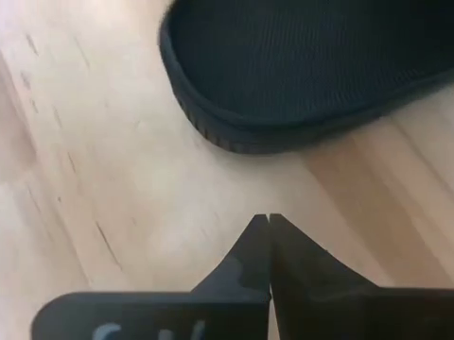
**Out of point x=78, y=175 and point x=247, y=122, which is closer in?**
point x=247, y=122

**Is point x=71, y=224 or is the black slide near x=347, y=66 the farther one from the camera?**
point x=71, y=224

**Which object has the greater depth, point x=112, y=304 or point x=172, y=273?**
point x=172, y=273

